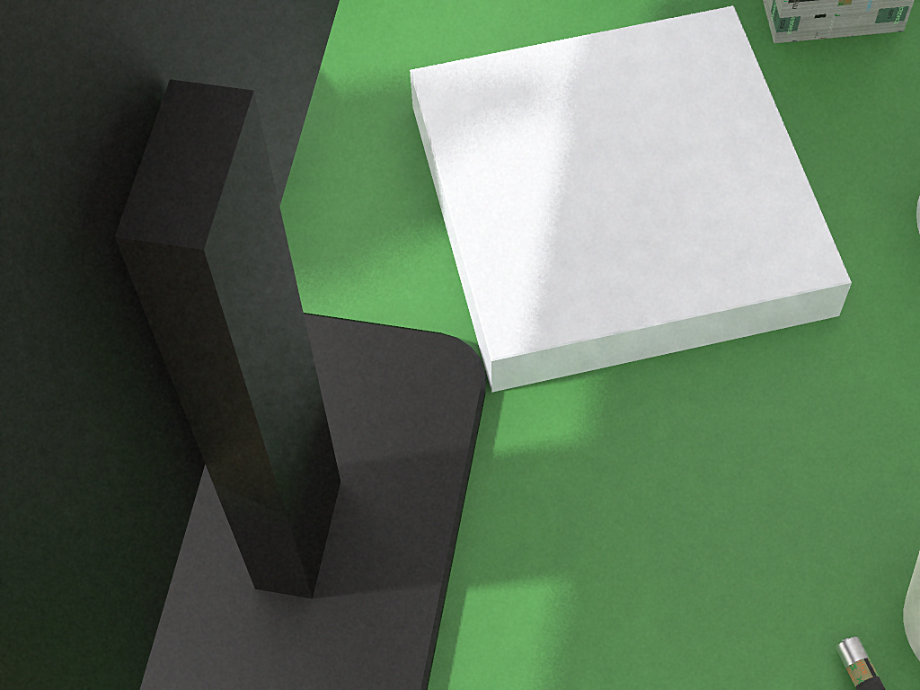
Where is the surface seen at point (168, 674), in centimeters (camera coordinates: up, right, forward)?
(-13.6, -12.0, 63.2)

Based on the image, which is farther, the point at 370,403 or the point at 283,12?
the point at 370,403

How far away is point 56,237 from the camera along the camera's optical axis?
1.237 feet

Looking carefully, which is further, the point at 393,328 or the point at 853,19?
the point at 853,19

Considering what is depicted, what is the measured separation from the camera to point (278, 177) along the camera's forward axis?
0.59 m

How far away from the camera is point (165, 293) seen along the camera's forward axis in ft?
1.43

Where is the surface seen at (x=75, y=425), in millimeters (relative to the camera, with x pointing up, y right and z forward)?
(-21, -103, 409)

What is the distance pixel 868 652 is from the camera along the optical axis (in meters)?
0.64

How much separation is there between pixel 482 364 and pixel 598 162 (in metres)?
0.11

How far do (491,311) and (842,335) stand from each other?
6.54 inches

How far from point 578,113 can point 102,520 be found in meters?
0.38

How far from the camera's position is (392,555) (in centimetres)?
65.5

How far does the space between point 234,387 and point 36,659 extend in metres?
0.11

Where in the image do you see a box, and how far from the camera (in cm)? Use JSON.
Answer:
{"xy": [623, 198], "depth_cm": 71.8}

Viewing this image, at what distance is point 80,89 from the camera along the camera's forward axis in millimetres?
379

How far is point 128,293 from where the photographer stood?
1.434 feet

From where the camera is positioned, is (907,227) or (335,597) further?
(907,227)

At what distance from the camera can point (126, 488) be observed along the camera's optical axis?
1.512ft
